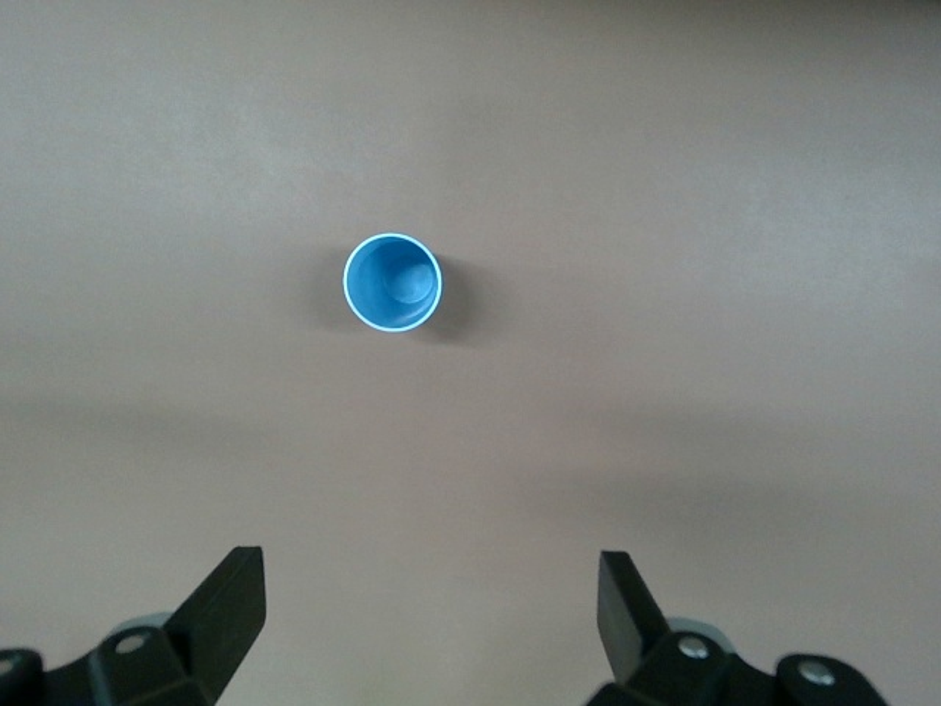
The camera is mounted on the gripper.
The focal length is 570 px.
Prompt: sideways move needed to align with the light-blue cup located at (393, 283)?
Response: Maybe 2.5 inches to the left.

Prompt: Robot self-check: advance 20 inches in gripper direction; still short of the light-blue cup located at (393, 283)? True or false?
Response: false

